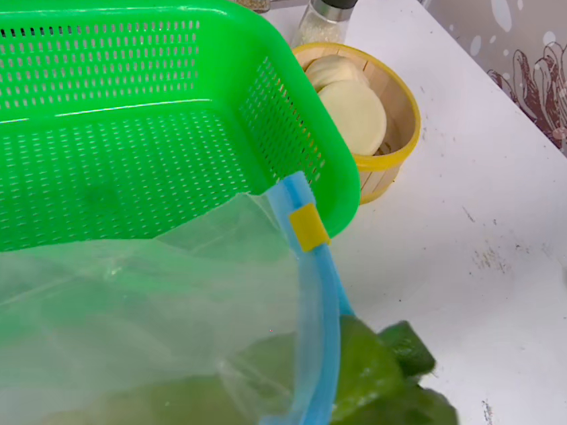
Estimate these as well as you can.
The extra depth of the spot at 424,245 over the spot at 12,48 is 94 mm.
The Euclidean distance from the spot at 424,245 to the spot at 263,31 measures 260 mm.
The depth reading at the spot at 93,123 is 445 mm.
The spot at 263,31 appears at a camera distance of 442 mm.
